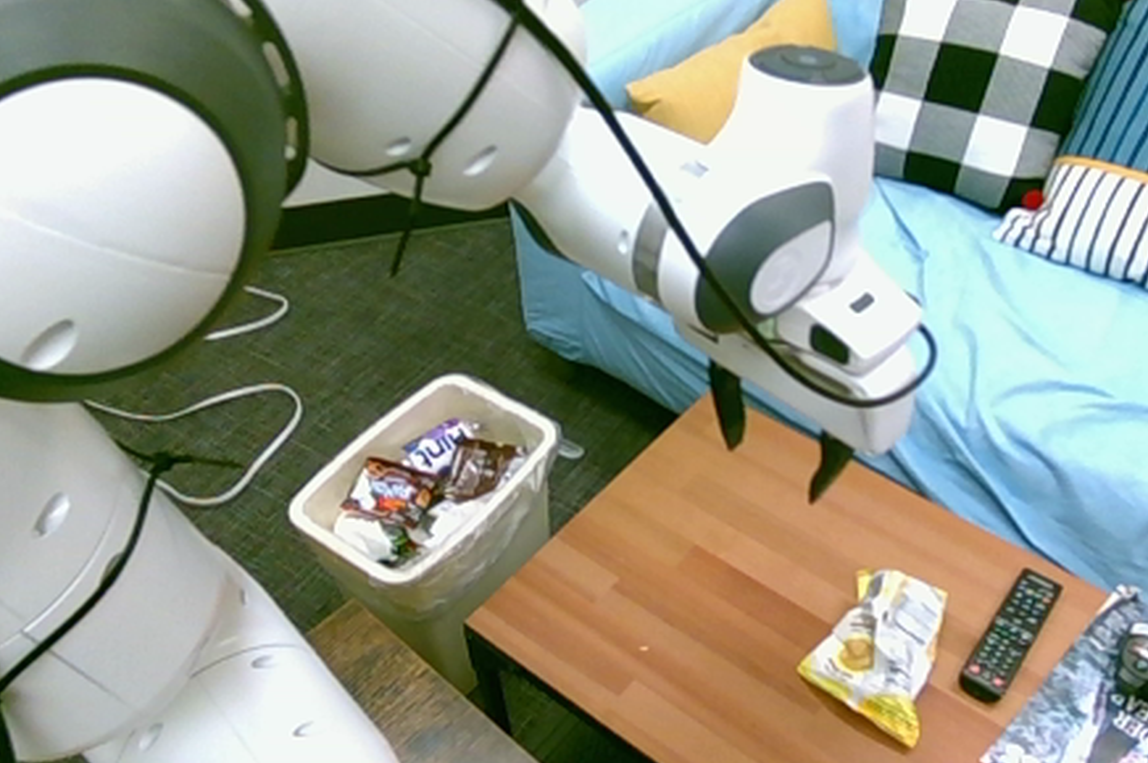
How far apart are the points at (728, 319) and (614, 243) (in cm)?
7.9
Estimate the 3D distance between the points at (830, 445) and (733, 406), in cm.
10.0
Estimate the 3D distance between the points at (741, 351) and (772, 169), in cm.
21.4
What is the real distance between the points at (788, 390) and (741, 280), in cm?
19.8
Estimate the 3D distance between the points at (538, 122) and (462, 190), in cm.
3.9
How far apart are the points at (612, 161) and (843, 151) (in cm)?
13.3
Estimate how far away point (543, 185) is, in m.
0.59
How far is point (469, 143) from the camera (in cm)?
36.5
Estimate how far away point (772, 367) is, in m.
0.74
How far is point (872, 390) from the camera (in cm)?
66.2
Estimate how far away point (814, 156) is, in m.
0.57
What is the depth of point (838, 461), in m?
0.77
